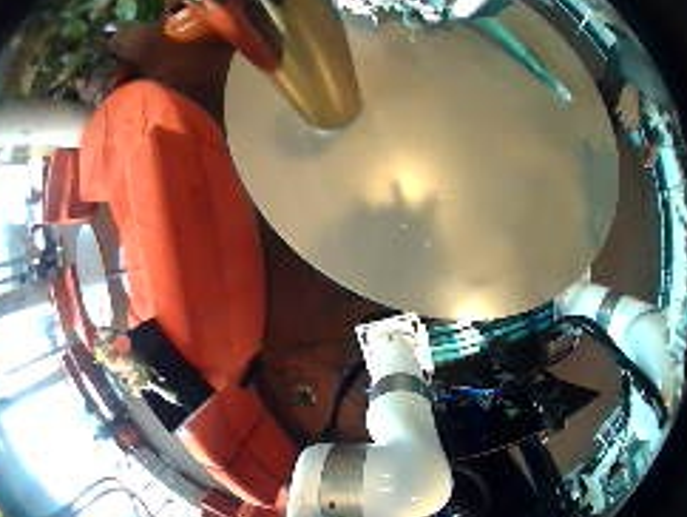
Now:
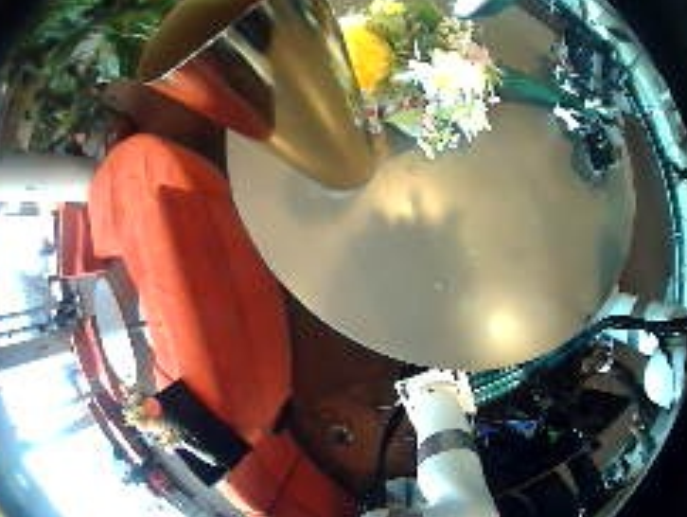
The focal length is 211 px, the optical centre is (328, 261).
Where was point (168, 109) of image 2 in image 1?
[173, 55]
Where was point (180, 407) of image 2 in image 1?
[150, 342]
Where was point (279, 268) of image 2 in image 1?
[260, 199]
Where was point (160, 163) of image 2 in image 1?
[157, 105]
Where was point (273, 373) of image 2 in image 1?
[245, 323]
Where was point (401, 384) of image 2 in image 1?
[363, 329]
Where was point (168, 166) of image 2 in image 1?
[165, 108]
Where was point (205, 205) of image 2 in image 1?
[196, 148]
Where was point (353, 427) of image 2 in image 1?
[317, 388]
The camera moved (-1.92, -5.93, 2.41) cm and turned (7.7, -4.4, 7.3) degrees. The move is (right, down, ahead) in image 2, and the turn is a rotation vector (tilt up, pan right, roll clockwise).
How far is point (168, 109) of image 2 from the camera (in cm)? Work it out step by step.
Same point in image 1: (173, 55)
Lens distortion: too large to triangulate
Estimated depth ≈ 130.7 cm
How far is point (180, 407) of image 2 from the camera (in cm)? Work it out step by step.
Same point in image 1: (150, 342)
Lens distortion: too large to triangulate
Estimated depth ≈ 54.6 cm
